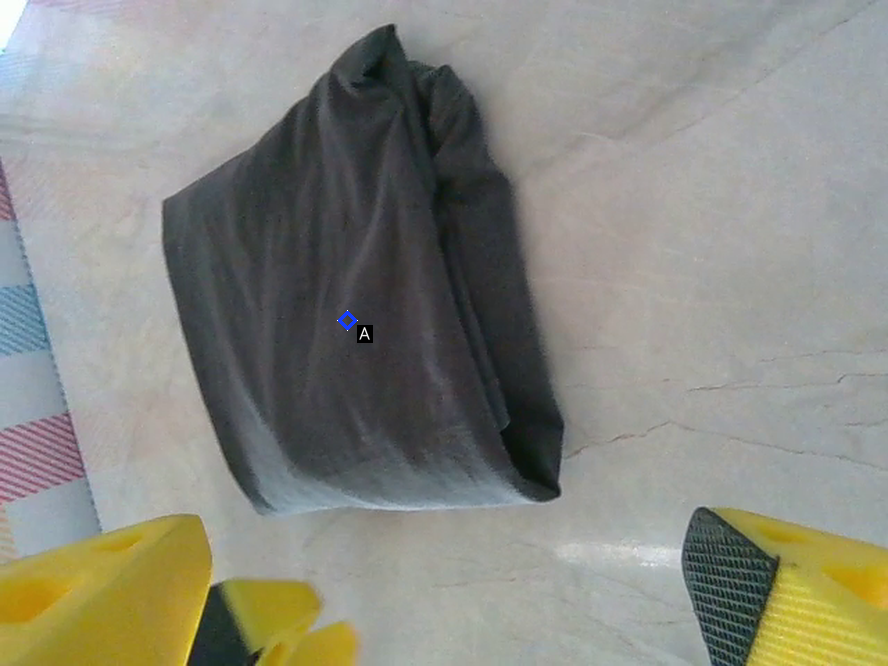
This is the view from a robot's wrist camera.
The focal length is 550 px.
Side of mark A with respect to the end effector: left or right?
left

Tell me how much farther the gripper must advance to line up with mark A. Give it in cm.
17 centimeters

